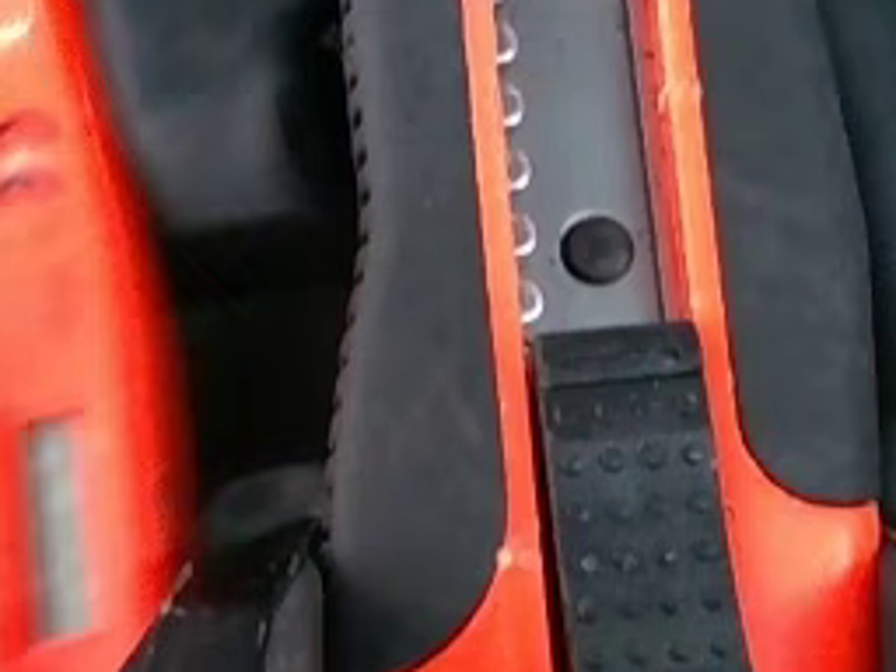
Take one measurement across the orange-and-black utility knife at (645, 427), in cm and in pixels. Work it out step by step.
Real span ~ 3.8 cm
Edge pixels: (337, 427), (876, 427)
Apparent span = 876 - 337 = 539 px
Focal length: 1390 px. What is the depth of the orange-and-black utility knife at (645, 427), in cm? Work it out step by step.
Depth = focal length * real span / apparent span = 1390 * 3.8 / 539 = 9.8 cm
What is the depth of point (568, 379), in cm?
9.9
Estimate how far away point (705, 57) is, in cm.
9.7
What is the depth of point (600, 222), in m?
0.10
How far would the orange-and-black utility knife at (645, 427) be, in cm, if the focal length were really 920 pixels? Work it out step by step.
Depth = focal length * real span / apparent span = 920 * 3.8 / 539 = 6.5 cm
